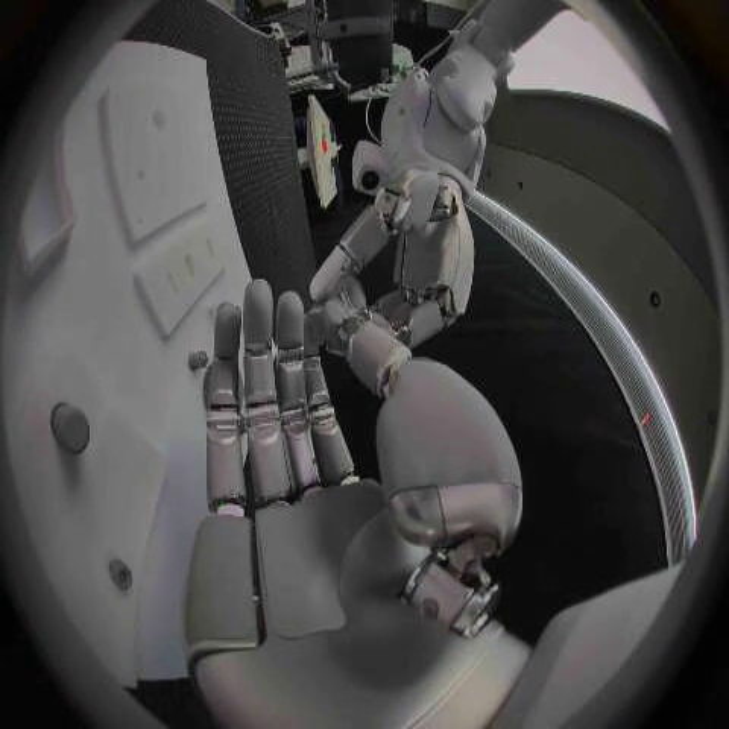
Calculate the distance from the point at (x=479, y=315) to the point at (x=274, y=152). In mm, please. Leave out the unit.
1173

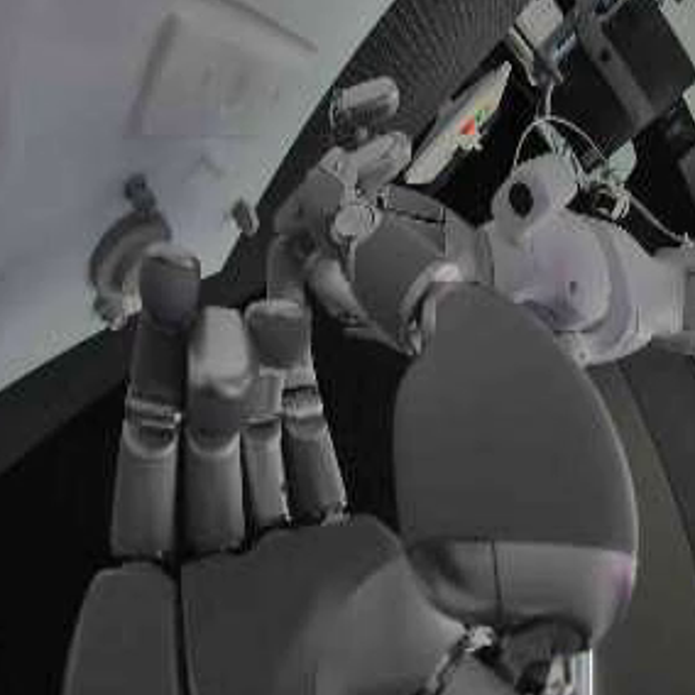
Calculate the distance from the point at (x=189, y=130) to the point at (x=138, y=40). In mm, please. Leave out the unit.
60

